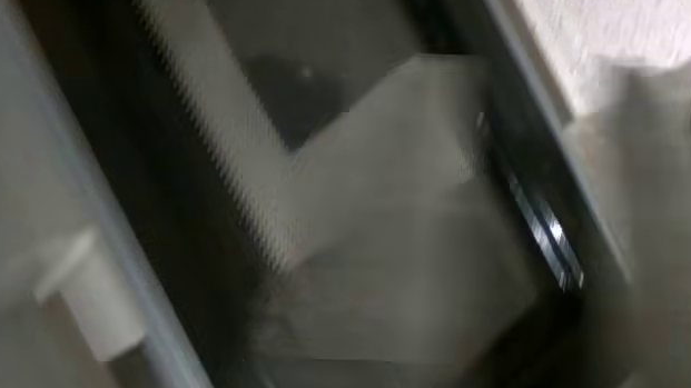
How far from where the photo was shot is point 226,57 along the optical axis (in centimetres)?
35.2

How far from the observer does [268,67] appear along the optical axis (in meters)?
0.361

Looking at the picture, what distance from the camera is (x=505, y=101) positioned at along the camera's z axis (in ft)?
1.426

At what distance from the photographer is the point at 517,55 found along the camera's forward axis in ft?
1.415

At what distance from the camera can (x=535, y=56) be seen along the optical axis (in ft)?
1.414

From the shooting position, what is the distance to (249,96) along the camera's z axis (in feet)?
1.154

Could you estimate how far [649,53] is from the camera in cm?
37.8

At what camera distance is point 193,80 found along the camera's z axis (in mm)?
340

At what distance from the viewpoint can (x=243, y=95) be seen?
0.350 m
